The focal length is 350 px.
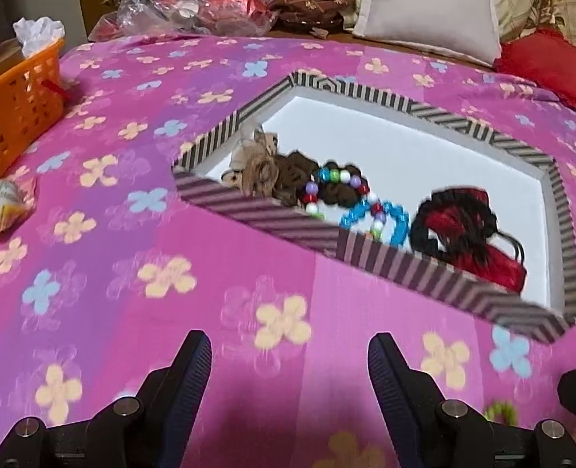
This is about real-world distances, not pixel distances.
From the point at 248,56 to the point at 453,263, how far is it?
0.510 m

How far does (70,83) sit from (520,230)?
0.689 metres

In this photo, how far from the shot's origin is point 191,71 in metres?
0.519

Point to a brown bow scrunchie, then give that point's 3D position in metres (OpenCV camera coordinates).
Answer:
(262,166), at (-0.018, -0.048, 0.246)

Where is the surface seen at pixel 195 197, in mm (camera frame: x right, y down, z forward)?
(-76, -31, 283)

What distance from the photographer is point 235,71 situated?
0.505 metres

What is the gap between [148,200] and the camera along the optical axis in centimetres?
29.9

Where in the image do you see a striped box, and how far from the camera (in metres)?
[270, 215], 0.251 metres

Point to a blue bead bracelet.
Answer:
[379, 223]

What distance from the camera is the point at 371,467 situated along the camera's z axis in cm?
15.5

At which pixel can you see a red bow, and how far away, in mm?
(459, 232), 252 mm

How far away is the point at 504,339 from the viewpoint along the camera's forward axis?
206 mm

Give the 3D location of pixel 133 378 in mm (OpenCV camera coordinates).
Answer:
(-95, 87, 188)

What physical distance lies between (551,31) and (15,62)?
4.157 ft

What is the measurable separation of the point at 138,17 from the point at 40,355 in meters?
0.771

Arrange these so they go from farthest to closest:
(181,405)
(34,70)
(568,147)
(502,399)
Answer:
1. (568,147)
2. (34,70)
3. (502,399)
4. (181,405)

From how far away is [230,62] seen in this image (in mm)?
544

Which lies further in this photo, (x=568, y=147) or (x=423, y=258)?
(x=568, y=147)

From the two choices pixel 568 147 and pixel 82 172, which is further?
pixel 568 147

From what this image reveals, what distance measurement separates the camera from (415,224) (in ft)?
0.860

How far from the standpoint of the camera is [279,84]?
38.4 centimetres
